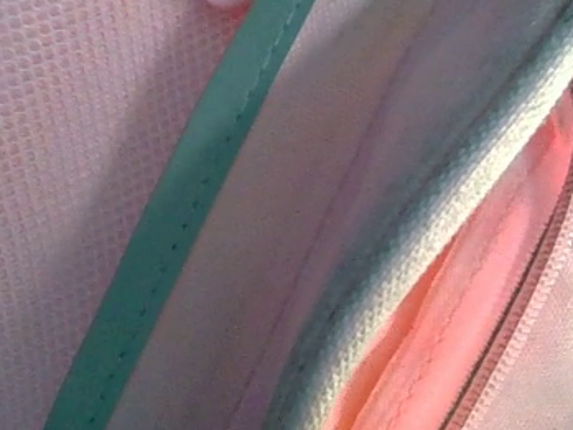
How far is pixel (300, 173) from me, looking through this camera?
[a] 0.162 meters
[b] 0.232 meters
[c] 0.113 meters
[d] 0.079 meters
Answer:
c
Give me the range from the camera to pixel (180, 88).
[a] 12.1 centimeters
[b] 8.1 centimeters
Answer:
a
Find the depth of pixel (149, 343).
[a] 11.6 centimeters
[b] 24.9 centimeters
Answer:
a
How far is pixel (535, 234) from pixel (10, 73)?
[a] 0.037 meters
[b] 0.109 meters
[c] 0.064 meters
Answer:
b
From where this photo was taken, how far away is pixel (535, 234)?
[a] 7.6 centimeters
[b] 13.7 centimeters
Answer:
b
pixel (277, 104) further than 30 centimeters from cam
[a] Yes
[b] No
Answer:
b
